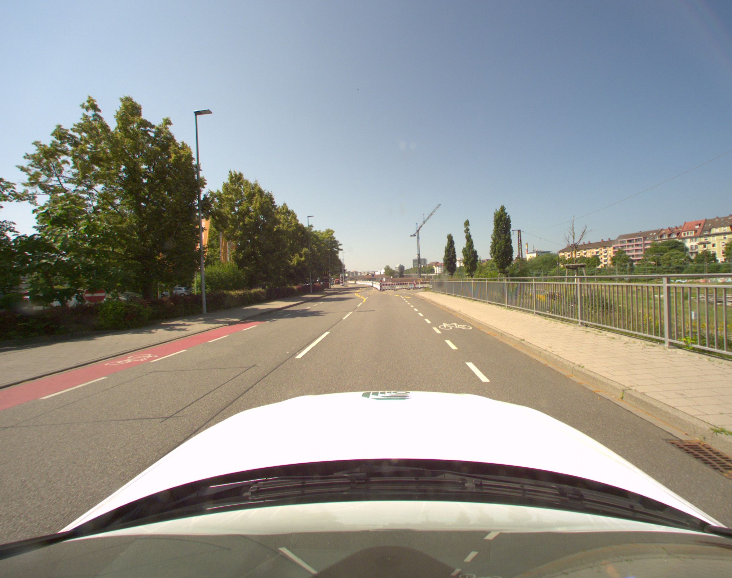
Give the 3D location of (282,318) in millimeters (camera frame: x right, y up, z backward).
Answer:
(-3760, -1324, -13778)

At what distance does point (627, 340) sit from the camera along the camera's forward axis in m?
5.69

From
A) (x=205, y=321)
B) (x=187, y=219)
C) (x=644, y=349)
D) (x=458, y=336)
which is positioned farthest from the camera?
(x=187, y=219)

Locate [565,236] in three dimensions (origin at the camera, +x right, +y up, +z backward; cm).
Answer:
(736, 191, -1046)

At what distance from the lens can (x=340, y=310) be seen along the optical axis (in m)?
16.2

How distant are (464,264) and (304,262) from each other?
20.3 metres

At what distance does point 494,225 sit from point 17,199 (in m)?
23.1

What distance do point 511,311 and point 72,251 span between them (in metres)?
15.9

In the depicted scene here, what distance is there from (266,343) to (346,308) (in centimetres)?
890

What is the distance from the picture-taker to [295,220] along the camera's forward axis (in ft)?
129

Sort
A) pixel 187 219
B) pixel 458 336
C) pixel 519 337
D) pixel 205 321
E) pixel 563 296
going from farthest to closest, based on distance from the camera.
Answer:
pixel 187 219, pixel 205 321, pixel 563 296, pixel 458 336, pixel 519 337

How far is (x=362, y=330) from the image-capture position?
932 centimetres

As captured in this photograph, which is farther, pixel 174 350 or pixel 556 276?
pixel 556 276

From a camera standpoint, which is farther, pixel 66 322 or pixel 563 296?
pixel 66 322

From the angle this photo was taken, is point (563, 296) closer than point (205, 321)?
Yes

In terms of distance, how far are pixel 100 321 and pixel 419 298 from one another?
17984mm

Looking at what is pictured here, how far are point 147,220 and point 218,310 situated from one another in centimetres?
561

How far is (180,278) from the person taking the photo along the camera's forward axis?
15.4 metres

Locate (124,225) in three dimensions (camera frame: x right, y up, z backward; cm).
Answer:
(-1147, 302, -1469)

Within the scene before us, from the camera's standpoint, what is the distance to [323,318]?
41.9ft

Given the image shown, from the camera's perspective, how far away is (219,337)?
9462 mm

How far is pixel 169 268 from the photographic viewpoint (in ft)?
49.6

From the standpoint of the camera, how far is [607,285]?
21.1ft
